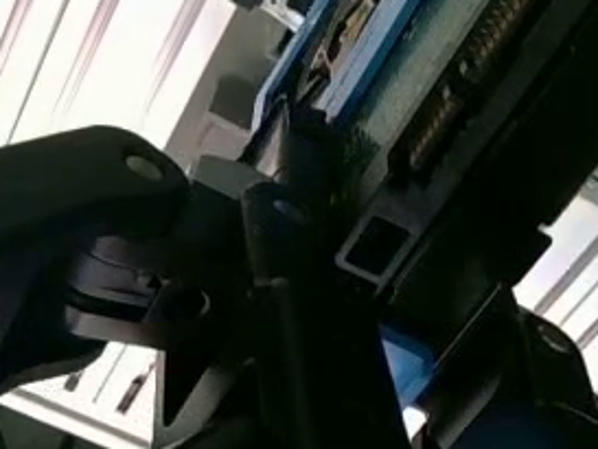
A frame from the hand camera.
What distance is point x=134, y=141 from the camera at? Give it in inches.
roughly 5 in
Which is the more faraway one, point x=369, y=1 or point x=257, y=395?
point x=369, y=1
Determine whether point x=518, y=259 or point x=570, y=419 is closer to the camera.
point x=570, y=419
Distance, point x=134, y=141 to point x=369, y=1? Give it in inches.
roughly 3 in
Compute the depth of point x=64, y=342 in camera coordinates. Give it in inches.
roughly 4 in
